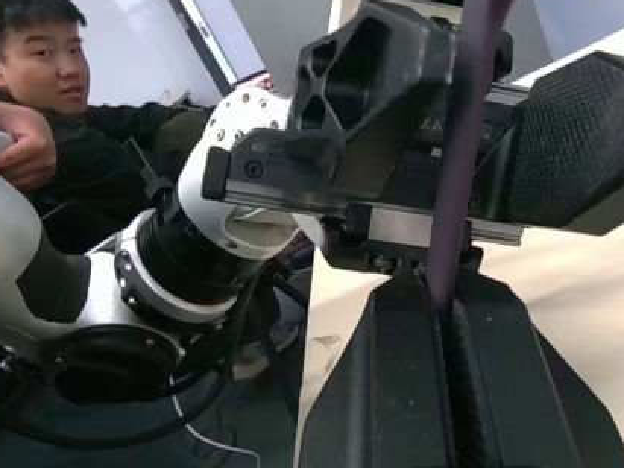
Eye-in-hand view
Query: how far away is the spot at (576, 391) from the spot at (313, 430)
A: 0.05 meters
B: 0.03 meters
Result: B: 0.03 meters
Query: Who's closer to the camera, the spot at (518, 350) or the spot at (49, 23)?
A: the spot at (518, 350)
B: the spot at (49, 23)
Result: A: the spot at (518, 350)
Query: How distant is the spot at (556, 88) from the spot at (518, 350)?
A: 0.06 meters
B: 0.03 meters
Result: A: 0.06 meters
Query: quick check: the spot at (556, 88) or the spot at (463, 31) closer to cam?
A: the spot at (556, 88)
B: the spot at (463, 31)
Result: B: the spot at (463, 31)
